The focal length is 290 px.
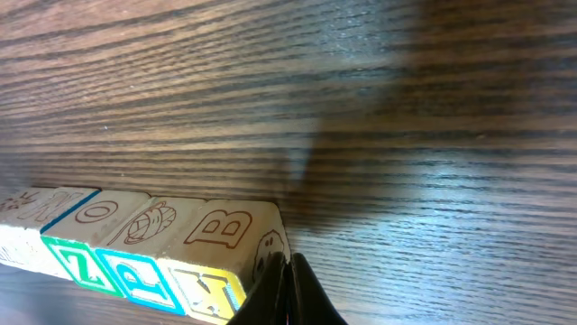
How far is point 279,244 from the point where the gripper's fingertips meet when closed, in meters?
0.010

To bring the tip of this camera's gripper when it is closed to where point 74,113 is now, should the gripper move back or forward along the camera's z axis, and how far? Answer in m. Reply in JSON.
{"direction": "forward", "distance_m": 0.019}

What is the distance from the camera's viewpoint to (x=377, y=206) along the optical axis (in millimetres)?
87

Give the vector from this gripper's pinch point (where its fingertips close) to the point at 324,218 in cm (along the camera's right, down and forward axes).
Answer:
(1.3, -1.6, 0.2)

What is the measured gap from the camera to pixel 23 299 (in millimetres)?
289

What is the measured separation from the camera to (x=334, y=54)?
0.069m

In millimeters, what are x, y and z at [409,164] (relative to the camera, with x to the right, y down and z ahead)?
(33, 1, 77)

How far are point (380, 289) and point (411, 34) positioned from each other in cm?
8.5

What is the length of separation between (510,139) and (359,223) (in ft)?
0.151

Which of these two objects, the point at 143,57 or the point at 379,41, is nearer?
the point at 379,41

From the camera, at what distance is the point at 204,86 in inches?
3.41

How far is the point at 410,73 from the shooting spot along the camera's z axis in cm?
6.6

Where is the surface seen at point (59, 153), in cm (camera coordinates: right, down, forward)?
(-10.3, -0.3, 13.2)

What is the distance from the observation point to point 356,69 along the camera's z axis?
0.069 m

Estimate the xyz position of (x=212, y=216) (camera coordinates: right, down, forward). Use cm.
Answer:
(-2.6, 1.9, 10.2)

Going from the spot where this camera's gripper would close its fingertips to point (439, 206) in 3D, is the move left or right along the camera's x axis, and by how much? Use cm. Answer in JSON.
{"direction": "right", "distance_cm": 4.3}

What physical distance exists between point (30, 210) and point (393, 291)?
0.159 meters

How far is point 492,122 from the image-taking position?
6.5 centimetres

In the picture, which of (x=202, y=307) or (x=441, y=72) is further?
(x=202, y=307)

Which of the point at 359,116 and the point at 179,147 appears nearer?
the point at 359,116

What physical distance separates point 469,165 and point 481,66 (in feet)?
0.079

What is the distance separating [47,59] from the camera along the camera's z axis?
10.4 cm

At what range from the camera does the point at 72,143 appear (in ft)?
0.410

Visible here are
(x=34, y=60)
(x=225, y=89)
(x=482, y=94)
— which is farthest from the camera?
(x=34, y=60)

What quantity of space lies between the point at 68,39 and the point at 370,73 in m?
0.098

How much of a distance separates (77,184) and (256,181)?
0.331ft

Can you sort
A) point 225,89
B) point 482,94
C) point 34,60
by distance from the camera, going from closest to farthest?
1. point 482,94
2. point 225,89
3. point 34,60
